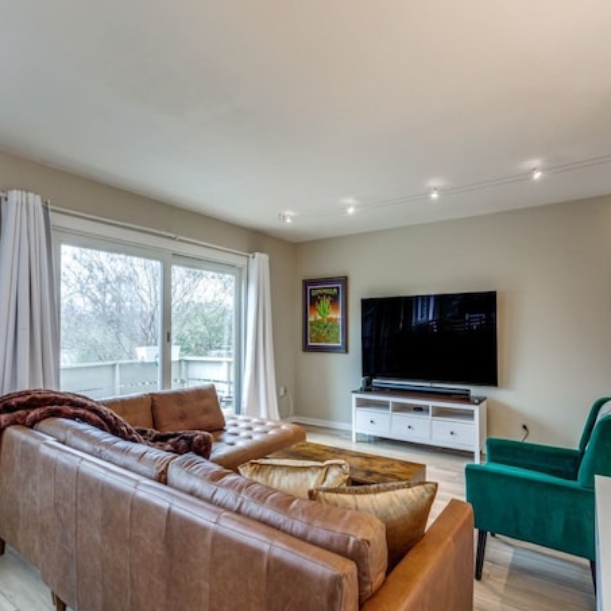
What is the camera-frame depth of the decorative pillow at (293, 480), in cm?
133.4
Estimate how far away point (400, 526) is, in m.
1.145
